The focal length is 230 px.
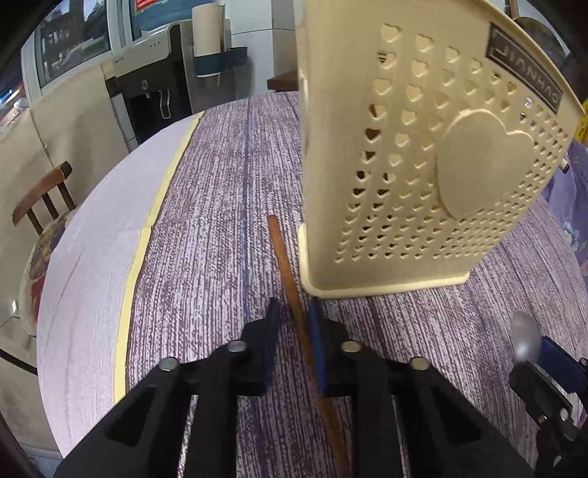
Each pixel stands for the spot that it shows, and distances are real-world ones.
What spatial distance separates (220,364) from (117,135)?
91.9 cm

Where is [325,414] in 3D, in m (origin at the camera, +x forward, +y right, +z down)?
(0.092, 0.016, 0.087)

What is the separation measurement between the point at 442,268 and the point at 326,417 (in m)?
0.110

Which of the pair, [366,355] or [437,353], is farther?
[437,353]

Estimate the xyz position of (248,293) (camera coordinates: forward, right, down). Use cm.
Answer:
(13.6, -2.9, 2.9)

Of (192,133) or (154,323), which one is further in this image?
(192,133)

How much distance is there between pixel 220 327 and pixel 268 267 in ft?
0.164

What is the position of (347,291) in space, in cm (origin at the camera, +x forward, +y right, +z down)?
(13.2, 3.2, 2.7)

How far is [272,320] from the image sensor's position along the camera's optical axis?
98mm

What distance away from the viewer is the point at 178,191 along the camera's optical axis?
198 mm

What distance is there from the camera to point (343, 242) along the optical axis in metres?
0.095

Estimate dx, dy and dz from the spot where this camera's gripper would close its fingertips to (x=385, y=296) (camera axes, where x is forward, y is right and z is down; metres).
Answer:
(0.003, 0.058, -0.003)

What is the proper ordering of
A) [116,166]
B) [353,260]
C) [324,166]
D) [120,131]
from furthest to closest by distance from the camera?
[120,131]
[116,166]
[353,260]
[324,166]

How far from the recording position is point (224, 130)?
0.281 meters

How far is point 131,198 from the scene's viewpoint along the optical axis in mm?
198

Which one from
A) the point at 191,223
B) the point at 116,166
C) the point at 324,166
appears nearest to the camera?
the point at 324,166

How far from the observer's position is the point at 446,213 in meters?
0.078

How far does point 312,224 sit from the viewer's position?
0.299ft

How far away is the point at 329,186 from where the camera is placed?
0.069 meters

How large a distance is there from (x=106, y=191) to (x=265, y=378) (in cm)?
30.3

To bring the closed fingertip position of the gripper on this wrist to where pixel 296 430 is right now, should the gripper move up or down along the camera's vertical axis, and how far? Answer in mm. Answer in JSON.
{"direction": "down", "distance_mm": 59}

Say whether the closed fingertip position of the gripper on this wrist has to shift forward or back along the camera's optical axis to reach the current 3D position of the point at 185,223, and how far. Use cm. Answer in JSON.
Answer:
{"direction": "forward", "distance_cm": 4.0}

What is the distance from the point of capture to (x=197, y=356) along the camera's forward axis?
4.35 inches

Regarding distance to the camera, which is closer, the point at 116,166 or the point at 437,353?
the point at 437,353

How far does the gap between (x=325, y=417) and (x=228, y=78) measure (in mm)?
823

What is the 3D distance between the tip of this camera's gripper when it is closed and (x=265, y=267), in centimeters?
3.3

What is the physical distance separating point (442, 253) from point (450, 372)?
0.076 metres
